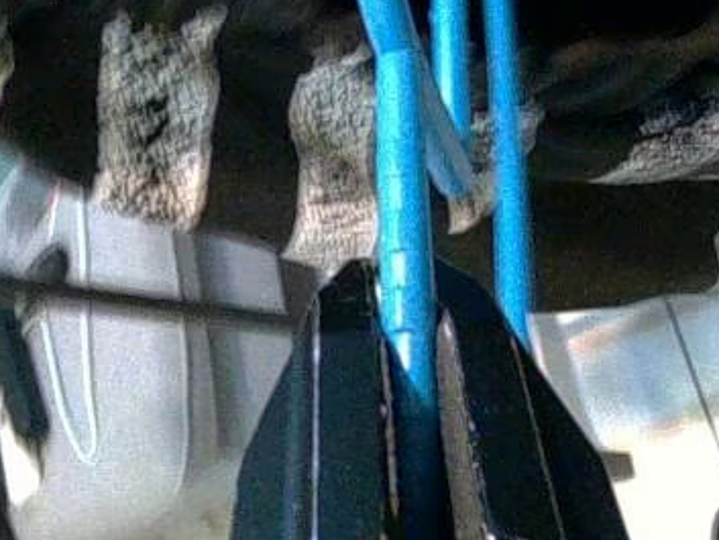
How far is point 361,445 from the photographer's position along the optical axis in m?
0.07

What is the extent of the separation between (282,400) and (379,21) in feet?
0.15

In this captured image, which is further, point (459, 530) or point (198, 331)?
point (198, 331)

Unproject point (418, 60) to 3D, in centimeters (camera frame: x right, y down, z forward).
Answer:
(0.7, -2.6, 9.9)

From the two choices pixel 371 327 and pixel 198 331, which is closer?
pixel 371 327

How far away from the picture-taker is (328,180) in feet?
0.93

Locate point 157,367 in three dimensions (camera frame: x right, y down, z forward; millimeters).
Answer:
(-203, 96, 831)

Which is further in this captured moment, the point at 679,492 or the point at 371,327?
the point at 679,492

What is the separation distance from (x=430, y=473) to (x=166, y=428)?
0.78 metres

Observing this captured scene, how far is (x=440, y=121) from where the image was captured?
0.11 metres

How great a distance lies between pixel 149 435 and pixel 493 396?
30.79 inches

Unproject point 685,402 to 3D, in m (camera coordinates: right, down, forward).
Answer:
(0.300, 0.120, 0.796)

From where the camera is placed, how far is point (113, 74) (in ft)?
0.75

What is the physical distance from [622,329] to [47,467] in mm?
609

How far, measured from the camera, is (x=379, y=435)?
7.5cm

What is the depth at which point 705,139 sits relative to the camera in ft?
1.09

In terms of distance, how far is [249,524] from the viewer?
72mm

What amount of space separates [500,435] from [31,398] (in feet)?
2.97

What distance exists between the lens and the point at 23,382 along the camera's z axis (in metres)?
0.90

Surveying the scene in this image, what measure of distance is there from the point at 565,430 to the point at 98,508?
2.702ft

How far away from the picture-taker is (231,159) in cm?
26.2
